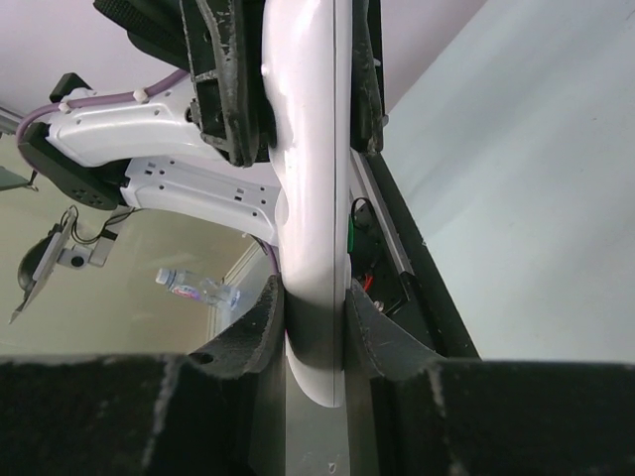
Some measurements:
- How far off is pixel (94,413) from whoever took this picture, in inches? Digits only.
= 1.2
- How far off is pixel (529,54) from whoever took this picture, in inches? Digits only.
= 18.5
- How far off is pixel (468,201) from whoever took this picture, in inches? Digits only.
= 18.1
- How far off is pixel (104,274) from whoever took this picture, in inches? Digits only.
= 34.6
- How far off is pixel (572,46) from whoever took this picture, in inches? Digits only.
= 16.6
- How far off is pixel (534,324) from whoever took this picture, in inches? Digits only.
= 13.4
